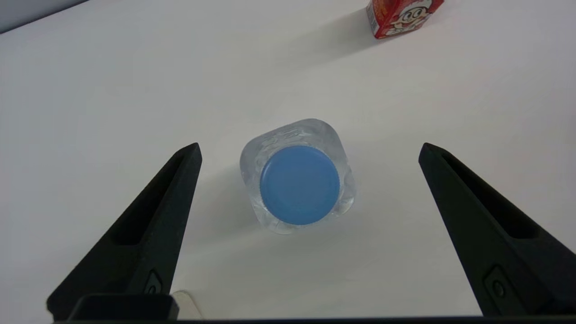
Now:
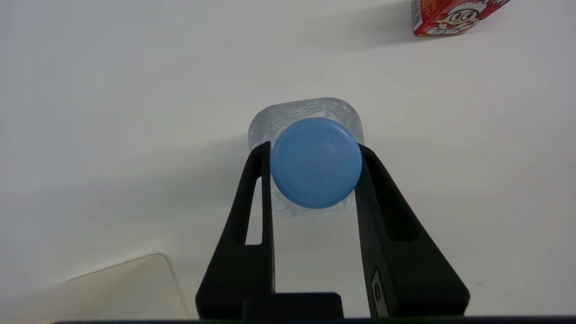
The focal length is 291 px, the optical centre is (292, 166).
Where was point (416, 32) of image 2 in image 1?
[376, 36]
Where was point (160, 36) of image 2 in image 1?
[143, 90]
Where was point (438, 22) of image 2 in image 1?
[393, 24]
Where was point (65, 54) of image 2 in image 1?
[59, 125]
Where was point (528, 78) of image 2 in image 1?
[489, 55]
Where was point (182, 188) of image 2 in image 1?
[191, 225]
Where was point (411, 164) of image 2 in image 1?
[399, 157]
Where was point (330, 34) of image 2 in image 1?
[298, 55]
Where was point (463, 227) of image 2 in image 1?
hidden
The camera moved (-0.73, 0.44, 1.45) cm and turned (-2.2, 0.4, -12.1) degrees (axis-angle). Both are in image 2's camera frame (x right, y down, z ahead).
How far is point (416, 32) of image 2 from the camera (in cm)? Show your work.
Match in image 1: (376, 36)
Lens distortion: small
Without the rotation = (376, 36) rotated by (2.2, -0.4, 12.1) degrees = (402, 44)
Shift in x = 402 − 416 = -14 px
Pixels from centre = 402 − 292 = 110 px
Depth = (focal length × move right − pixels from centre × move ahead) / shift = (291 × (-0.73) − 110 × 1.45) / (-14) = (-212.43 − 159.5) / (-14) = -371.93 / (-14) = 26.6 cm
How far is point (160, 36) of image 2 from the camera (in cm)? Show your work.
Match in image 1: (143, 90)
Lens distortion: small
Without the rotation = (143, 90) rotated by (2.2, -0.4, 12.1) degrees = (159, 47)
Shift in y = 47 − 36 = 11 px
Pixels from centre = 47 − 166 = -119 px
Depth = (focal length × move down − pixels from centre × move ahead) / shift = (291 × 0.44 − (-119) × 1.45) / 11 = (128.04 − (-172.55)) / 11 = 300.59 / 11 = 27.3 cm
